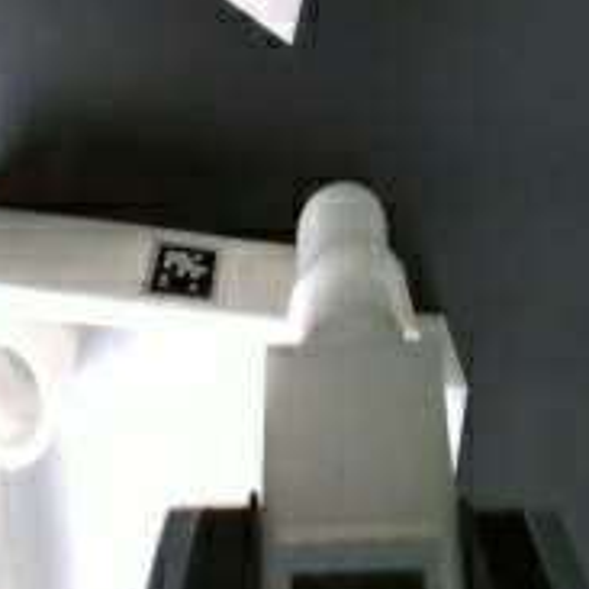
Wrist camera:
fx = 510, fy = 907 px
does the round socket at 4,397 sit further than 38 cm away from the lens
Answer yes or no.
No.
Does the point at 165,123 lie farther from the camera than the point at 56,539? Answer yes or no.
No.
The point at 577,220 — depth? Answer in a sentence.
The point at 577,220 appears at a camera distance of 19.7 cm.
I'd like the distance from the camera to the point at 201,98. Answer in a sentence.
The depth of the point at 201,98 is 18.0 cm.
